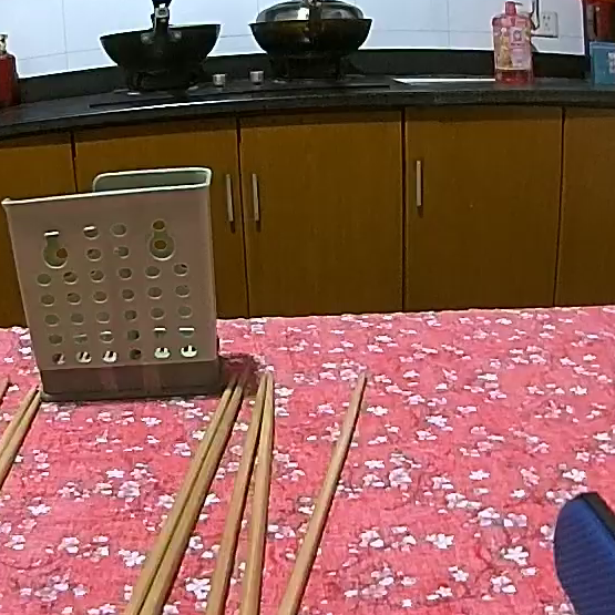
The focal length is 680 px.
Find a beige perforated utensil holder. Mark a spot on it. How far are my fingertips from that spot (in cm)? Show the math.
Where the fingertips would meet: at (281, 504), depth ~ 12.9 cm
Beige perforated utensil holder: at (114, 266), depth ~ 42.7 cm
Forward = object depth - fingertip depth = 42.7 - 12.9 = 29.8 cm
Right of the fingertips ~ -10.4 cm
Down from the fingertips ~ -6.8 cm
Distance = sqrt(forward**2 + right**2 + down**2) = sqrt(29.8**2 + (-10.4)**2 + (-6.8)**2) = 32.3 cm
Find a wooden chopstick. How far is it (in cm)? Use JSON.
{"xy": [330, 481], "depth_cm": 35.0}
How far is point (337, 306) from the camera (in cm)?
166.9
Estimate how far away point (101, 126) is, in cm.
147.0
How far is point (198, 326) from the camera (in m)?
0.45
